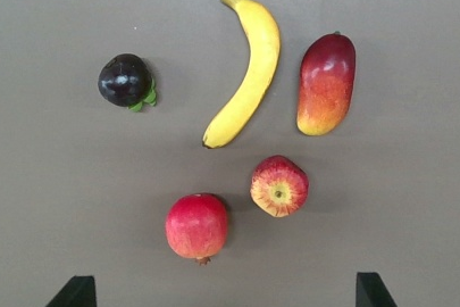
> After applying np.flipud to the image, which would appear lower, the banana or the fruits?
the banana
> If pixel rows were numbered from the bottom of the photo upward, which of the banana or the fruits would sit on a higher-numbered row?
the banana
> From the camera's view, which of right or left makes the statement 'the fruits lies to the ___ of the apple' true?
left
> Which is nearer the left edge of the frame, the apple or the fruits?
the fruits
